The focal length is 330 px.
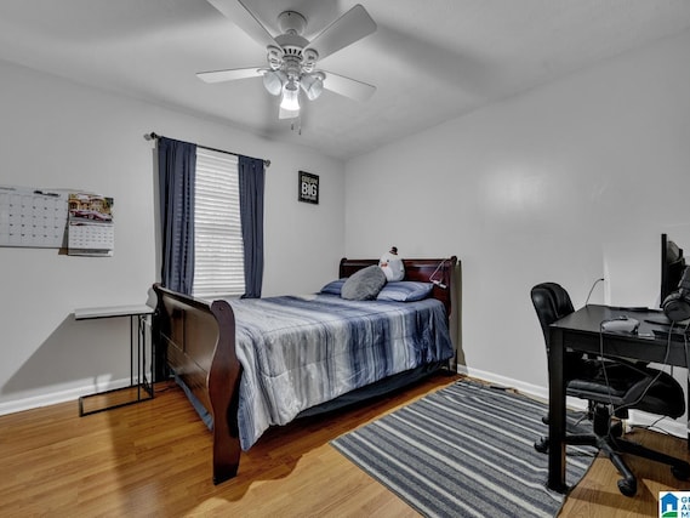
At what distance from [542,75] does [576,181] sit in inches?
33.9

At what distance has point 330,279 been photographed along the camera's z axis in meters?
4.41

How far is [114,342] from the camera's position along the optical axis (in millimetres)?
2795

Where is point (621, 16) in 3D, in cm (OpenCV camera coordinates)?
(162, -142, 197)

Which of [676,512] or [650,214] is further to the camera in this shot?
[650,214]

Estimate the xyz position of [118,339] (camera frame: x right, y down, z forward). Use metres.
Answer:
(-1.96, 0.69, 2.81)

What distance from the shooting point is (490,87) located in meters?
2.76

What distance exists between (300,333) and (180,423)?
3.49 feet

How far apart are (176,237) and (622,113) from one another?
364 centimetres

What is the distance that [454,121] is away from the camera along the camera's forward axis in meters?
3.31

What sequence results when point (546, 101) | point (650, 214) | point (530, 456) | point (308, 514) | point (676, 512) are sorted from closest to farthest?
point (676, 512), point (308, 514), point (530, 456), point (650, 214), point (546, 101)

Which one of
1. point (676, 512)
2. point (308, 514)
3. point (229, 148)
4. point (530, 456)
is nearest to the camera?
point (676, 512)

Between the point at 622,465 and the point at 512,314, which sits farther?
the point at 512,314

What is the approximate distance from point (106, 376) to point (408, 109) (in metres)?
3.55

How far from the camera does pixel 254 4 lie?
5.82 ft

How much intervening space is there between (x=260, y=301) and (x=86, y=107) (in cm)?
216

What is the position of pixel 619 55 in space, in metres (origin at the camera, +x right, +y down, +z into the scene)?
(1.90, -1.42, 2.33)

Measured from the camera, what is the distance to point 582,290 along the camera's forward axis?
2493 millimetres

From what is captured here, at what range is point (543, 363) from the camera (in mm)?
2669

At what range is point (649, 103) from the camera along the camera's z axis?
2.23 meters

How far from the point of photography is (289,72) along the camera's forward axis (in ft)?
6.73

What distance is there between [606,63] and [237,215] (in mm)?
3338

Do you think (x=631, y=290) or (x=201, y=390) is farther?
(x=631, y=290)
